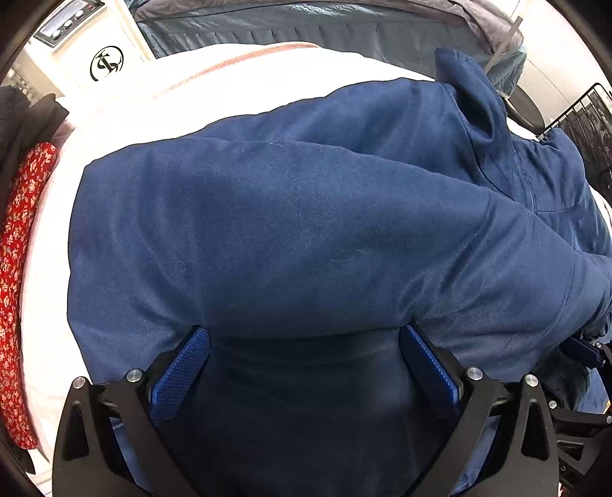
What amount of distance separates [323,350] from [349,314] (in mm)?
23

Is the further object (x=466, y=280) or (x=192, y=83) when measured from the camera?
(x=192, y=83)

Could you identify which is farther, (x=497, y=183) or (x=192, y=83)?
(x=192, y=83)

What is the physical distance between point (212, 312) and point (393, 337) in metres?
0.084

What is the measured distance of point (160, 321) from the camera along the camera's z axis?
0.096m

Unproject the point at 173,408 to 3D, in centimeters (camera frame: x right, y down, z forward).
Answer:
(-5.0, 5.9, 6.4)

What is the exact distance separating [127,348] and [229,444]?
0.072 metres

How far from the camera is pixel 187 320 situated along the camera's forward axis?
97mm

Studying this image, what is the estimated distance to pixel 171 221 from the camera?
0.090 meters

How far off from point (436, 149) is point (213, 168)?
0.116 m

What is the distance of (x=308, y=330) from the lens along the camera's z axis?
0.095m

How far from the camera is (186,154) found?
88 millimetres

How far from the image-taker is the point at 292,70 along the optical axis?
166 mm

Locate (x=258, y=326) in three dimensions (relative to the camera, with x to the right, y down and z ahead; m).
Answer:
(-0.020, 0.030, 0.094)

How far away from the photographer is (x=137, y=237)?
9.2 centimetres

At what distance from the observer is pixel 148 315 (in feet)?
0.309

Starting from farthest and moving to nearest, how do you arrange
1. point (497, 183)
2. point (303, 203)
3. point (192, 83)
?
1. point (192, 83)
2. point (497, 183)
3. point (303, 203)

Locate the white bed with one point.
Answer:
[57,213]
